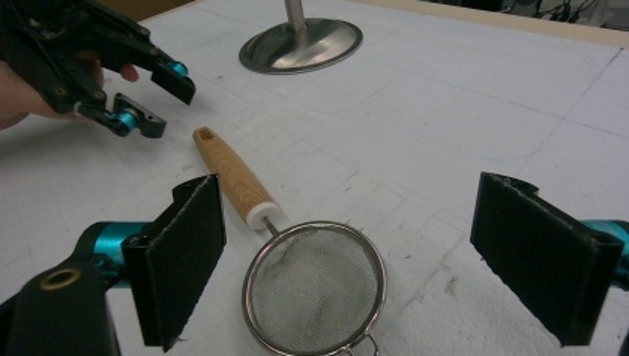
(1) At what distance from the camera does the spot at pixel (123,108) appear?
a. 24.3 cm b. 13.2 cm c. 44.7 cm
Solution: a
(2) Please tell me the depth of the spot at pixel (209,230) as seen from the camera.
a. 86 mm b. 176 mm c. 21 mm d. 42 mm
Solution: a
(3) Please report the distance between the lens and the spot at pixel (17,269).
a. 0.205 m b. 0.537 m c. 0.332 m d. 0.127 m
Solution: a
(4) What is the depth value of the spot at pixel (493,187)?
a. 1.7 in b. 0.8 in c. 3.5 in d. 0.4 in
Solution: c
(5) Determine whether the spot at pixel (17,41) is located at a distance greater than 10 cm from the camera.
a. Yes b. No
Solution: a
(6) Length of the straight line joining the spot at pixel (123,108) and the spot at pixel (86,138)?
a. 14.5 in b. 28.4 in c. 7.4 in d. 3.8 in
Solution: d
